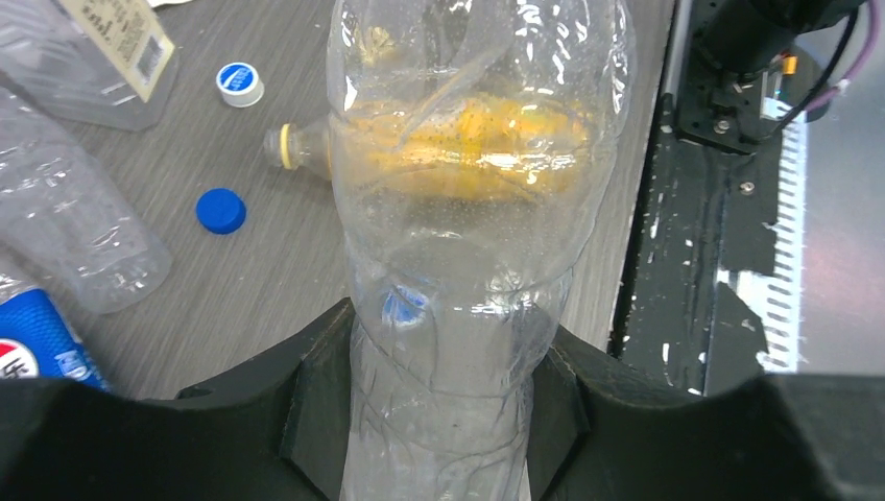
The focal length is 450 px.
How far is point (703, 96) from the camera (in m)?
0.383
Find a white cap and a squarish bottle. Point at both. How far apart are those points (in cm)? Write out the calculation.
White cap: pixel (238, 80), depth ≈ 33.1 cm
Squarish bottle: pixel (480, 86), depth ≈ 7.4 cm
Difference in the image plane ≈ 18.6 cm
Depth difference = 33.1 - 7.4 = 25.7 cm
Straight-line distance = sqrt(difference in the image plane^2 + depth difference^2) = sqrt(18.6^2 + 25.7^2) = 31.7 cm
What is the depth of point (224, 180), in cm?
32.2
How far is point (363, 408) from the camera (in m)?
0.104
